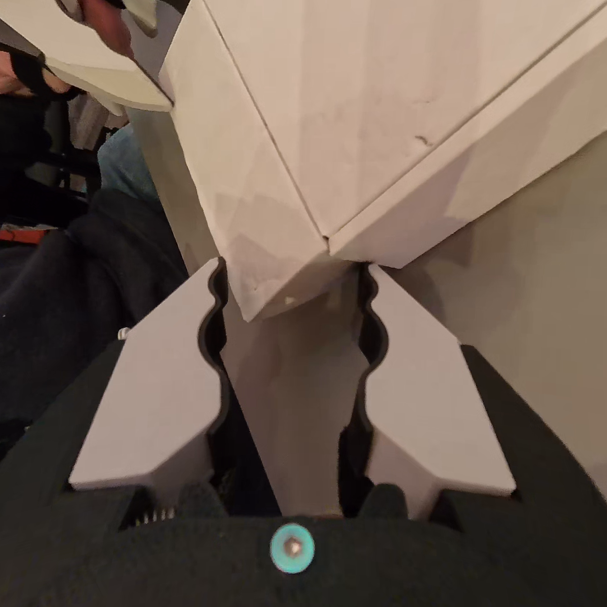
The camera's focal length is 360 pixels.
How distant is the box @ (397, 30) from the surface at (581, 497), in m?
0.113

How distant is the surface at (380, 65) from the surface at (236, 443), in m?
0.213

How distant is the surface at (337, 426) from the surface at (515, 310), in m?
0.093

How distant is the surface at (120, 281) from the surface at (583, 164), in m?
0.284

